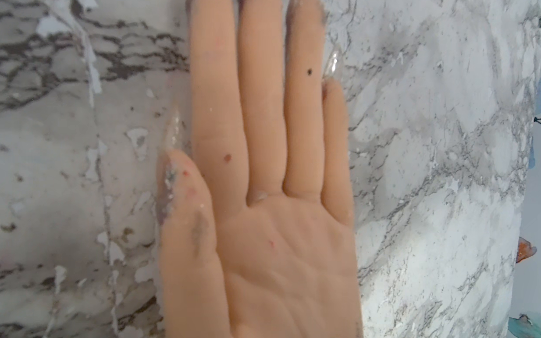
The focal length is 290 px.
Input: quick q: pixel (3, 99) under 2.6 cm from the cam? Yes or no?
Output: No.
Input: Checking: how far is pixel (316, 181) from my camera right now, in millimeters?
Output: 115 mm.
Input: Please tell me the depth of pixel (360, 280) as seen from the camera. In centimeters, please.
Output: 19.4 cm.
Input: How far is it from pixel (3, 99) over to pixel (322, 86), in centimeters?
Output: 11.0 cm.
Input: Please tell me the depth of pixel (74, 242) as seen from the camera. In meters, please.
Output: 0.076 m.
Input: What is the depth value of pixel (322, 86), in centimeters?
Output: 13.1 cm.
